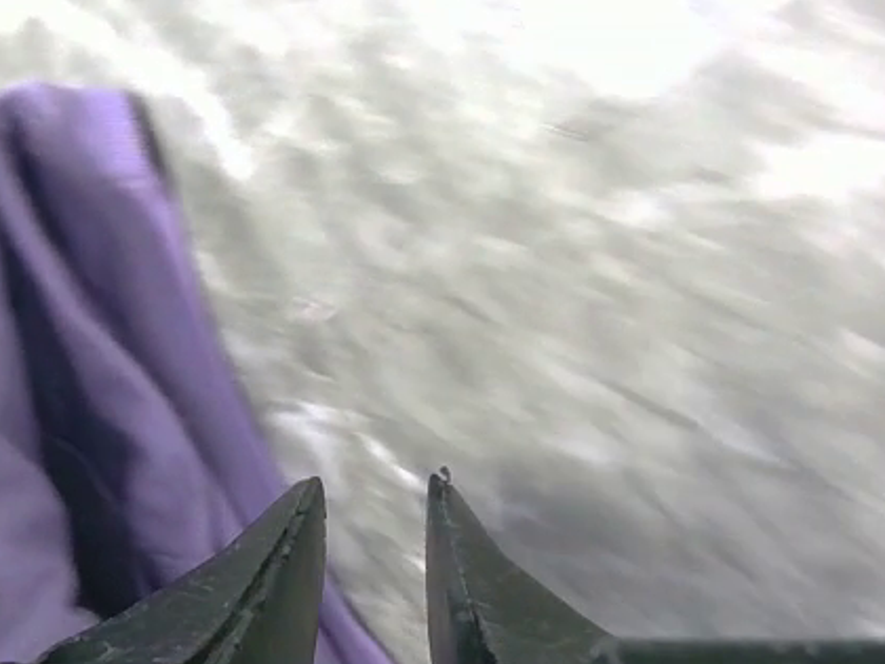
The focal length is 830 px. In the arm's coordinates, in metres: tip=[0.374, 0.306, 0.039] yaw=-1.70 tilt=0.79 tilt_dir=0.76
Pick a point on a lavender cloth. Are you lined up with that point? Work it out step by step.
Lavender cloth: at (70, 399)
Where the gripper would land if lowered straight down: (447, 453)
Error right in the image ~ -0.092 m
Error up in the image ~ -0.004 m
Image right, in the arm's axes = (cos(yaw), sin(yaw)) = (cos(-1.70), sin(-1.70)) = (-0.129, -0.992)
Image up, in the arm's axes = (-sin(yaw), cos(yaw)) = (0.992, -0.129)
Move = error right * image right + error up * image up = -0.092 * (-0.129, -0.992) + (-0.004) * (0.992, -0.129) = (0.008, 0.092) m
Goal = tip + move = (0.374, 0.306) + (0.008, 0.092) = (0.382, 0.398) m
Length of the move = sqrt(0.008**2 + 0.092**2) = 0.092 m
Lined up (within 0.02 m)? 0.092 >= 0.02, so no
